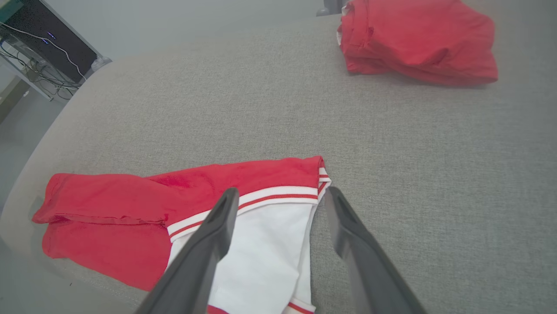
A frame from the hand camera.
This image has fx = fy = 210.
The estimated depth of the point at (51, 238) from the camera is 30.1cm.
Weighing the point at (278, 173) against the point at (337, 24) for camera distance, the nearer is the point at (278, 173).
The camera is separated from the point at (273, 291) by 18.3cm.
Comparing the point at (182, 201) and the point at (163, 177), the more distant object is the point at (163, 177).
Seen from the camera, the point at (173, 22) lies at a depth of 73.4cm.
In the real scene, the point at (273, 291) and the point at (278, 173) are separated by 10.3cm, point to point.
